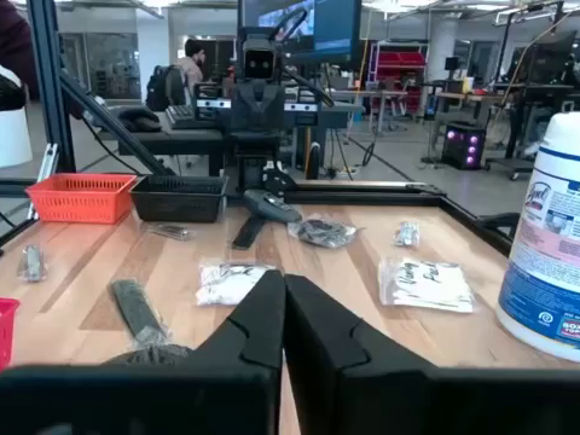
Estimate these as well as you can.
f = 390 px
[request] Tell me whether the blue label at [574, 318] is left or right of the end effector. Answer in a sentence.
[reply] To bring the tool in line with the blue label at [574, 318], nudge it right.
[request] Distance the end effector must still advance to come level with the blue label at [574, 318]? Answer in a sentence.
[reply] The remaining forward travel before the fingers are even with the blue label at [574, 318] is 193 millimeters.
